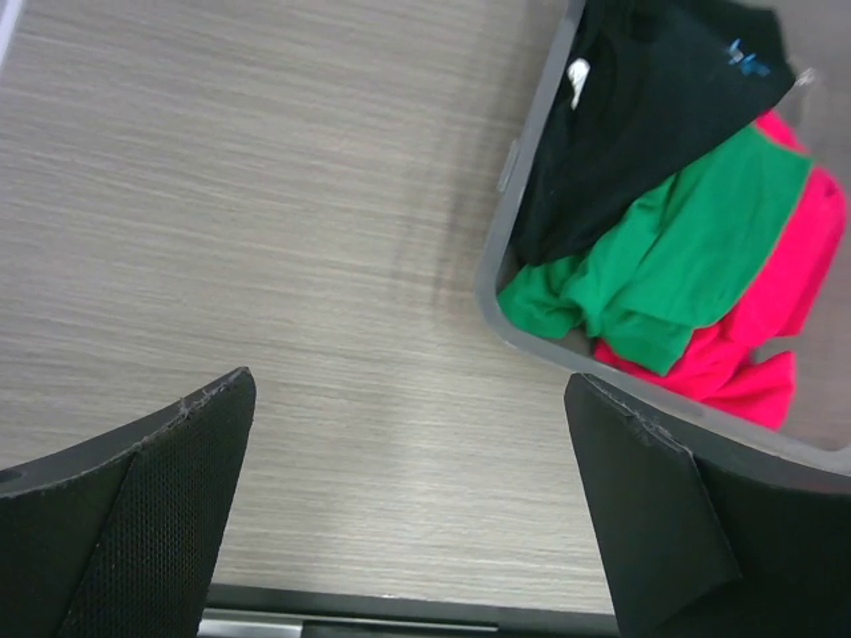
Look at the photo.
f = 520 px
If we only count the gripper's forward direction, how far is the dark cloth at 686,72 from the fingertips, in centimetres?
approx. 30.5 centimeters
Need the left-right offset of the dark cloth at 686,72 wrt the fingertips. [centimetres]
right 19.9 centimeters
